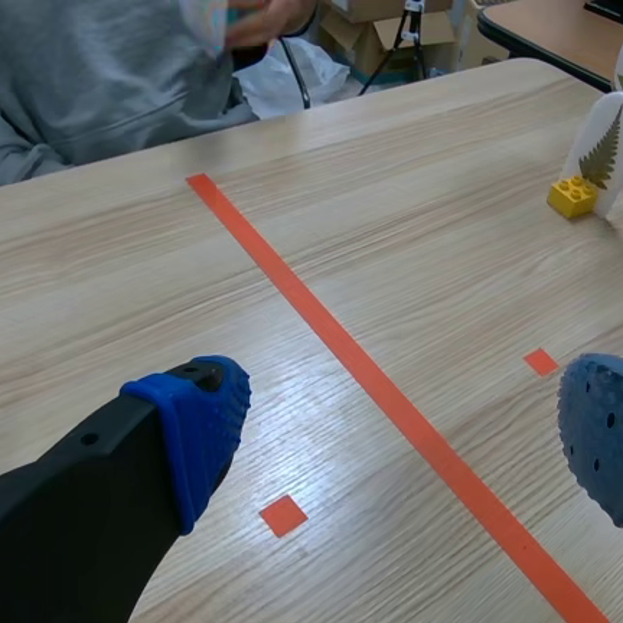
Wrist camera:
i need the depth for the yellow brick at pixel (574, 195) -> 20.7 inches
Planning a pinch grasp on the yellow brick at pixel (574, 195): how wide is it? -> 1.7 inches
